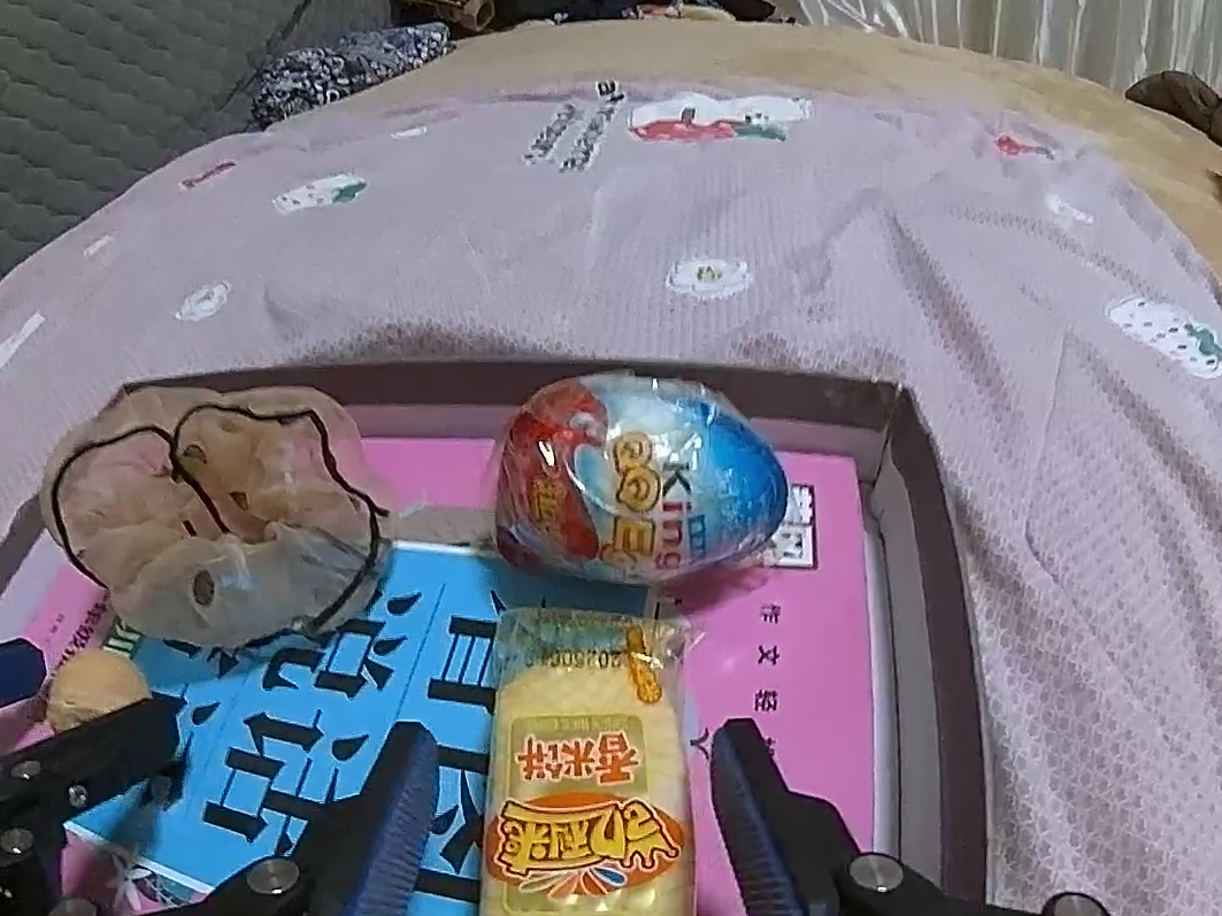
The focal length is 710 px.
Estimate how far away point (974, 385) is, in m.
0.23
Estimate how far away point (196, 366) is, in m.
0.30
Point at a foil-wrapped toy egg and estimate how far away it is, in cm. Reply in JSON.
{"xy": [621, 476], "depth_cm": 15.9}
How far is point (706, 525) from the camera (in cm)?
16.2
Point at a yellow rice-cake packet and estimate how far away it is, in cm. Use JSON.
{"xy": [589, 829], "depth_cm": 12.5}
